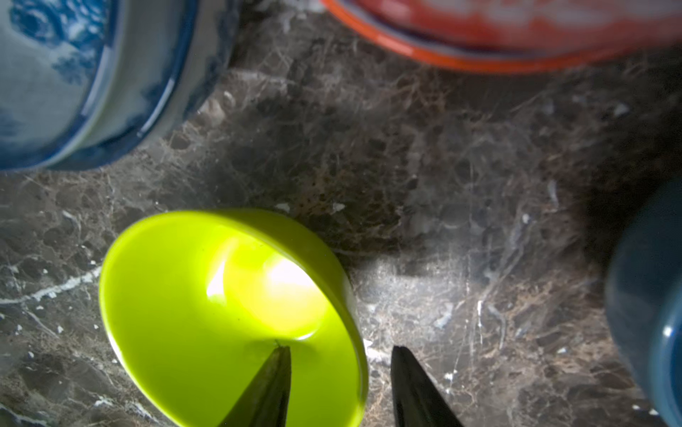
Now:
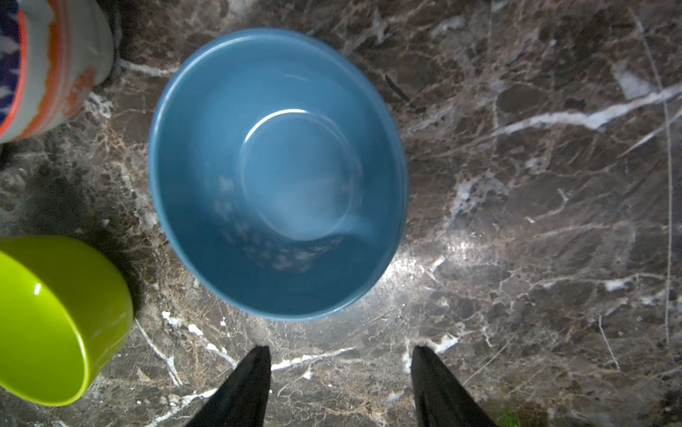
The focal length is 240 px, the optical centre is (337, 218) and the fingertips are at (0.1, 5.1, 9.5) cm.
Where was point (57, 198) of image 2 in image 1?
[269, 152]
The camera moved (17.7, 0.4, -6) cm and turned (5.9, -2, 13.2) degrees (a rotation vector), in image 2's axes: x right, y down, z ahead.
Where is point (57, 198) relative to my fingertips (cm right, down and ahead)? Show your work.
In image 1: (269, 152)
Lens distortion: small
With the camera's turn undone = (269, 152) rotated by (-5.9, 2, -13.2) degrees = (269, 194)
Parallax in x = 269 - 57 = 212 px
Pixels from centre = 269 - 337 = -68 px
Depth = (focal length * move right - pixels from centre * move ahead) / parallax = (240 * 17.7 - (-68) * (-6)) / 212 = (4248 - 408) / 212 = 3840 / 212 = 18.1 cm
Right of the camera = (x - centre x) * depth / focal length = (57 - 337) * 18.1 / 240 = -21.1 cm
Down from the camera = (y - centre y) * depth / focal length = (198 - 218) * 18.1 / 240 = -1.5 cm
From the fingertips = (right, down, depth) - fingertips = (-21.1, -1.5, 18.1) - (0.1, 5.1, 9.5) = (-21.2, -6.6, 8.6) cm
Between the fingers? no
